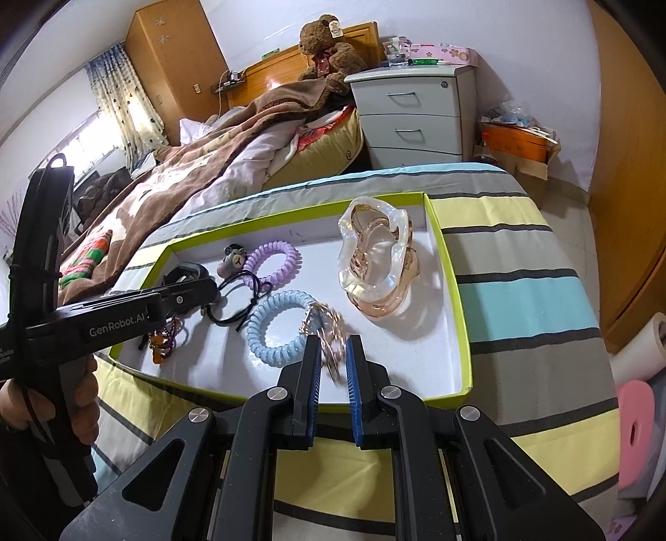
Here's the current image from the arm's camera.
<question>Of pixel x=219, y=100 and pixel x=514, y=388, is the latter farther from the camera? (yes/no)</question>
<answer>No</answer>
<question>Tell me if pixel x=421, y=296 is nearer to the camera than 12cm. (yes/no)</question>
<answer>No</answer>
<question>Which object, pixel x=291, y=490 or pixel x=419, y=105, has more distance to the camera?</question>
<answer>pixel x=419, y=105</answer>
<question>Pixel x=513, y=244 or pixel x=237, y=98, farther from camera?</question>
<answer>pixel x=237, y=98</answer>
